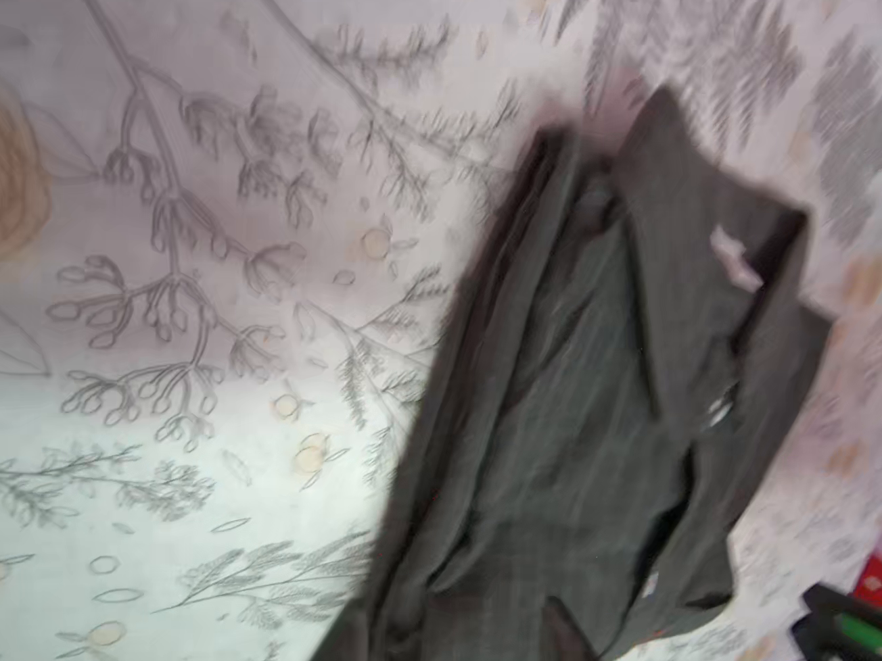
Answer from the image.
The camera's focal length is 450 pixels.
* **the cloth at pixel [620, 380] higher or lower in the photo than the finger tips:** higher
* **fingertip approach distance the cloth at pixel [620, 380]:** 83 mm
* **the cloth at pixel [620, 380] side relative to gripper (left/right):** right
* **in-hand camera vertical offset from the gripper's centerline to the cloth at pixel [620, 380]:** up: 7 mm
